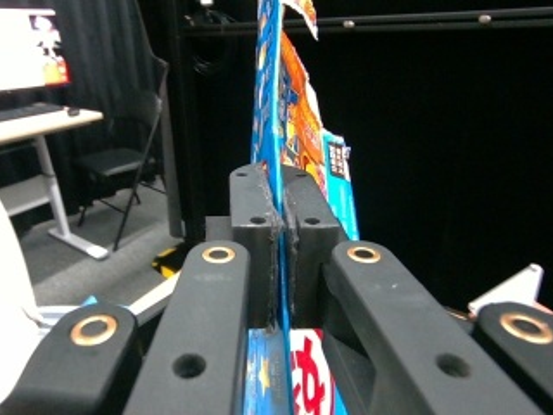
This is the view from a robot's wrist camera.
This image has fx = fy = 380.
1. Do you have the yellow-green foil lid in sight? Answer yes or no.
no
2. Does the surface at (213, 101) appear deeper in the image than the folding chair? Answer yes or no.
no
